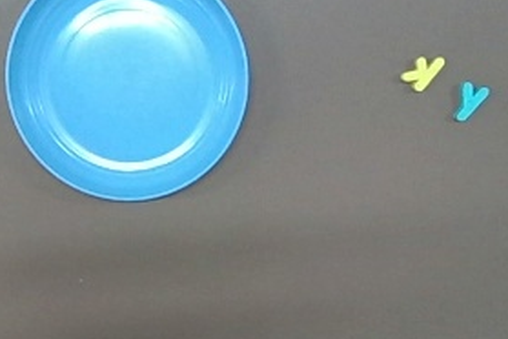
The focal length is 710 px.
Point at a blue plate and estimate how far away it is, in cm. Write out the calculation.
Position in the image: (128, 79)
Edges: (4, 78), (250, 78)
Size in the image = 250 - 4 = 246 px
Physical size ≈ 20.0 cm
Distance from the camera = focal length * physical size / size in the image = 710 * 20.0 / 246 = 57.7 cm
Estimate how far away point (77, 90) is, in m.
0.59
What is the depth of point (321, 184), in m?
0.62
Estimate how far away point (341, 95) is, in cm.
60.1
